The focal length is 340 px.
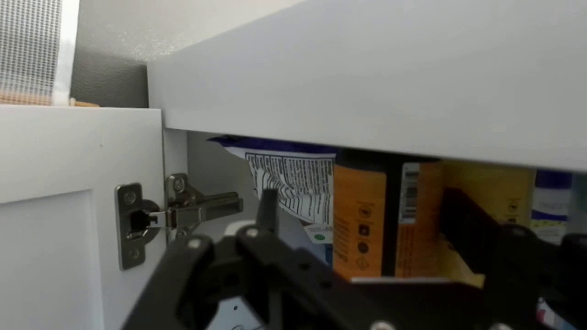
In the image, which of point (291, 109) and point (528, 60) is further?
point (291, 109)

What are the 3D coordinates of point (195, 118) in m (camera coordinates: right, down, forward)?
(-0.068, -0.032, 0.227)

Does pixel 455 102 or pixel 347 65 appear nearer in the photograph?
pixel 455 102

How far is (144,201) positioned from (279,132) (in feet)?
0.51

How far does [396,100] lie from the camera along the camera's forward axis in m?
0.11

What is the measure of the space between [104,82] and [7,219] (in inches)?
5.08

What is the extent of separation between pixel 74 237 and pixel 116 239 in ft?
0.09

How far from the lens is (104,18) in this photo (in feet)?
0.89

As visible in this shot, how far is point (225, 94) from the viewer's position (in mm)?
195

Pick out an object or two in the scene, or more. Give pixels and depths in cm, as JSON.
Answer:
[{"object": "printed packet", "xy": [298, 183], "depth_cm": 22.4}, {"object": "orange-and-black container", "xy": [359, 219], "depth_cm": 14.2}]

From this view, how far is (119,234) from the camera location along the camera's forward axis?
0.799 feet

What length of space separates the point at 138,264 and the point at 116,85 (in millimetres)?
149

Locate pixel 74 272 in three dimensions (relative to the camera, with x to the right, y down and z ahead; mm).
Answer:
(-150, 72, 227)

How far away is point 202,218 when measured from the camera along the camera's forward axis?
28.5 cm

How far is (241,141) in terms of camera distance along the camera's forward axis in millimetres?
224

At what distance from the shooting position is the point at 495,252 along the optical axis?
0.323ft

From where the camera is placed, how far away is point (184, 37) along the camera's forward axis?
1.054ft

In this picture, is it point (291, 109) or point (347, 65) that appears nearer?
point (347, 65)
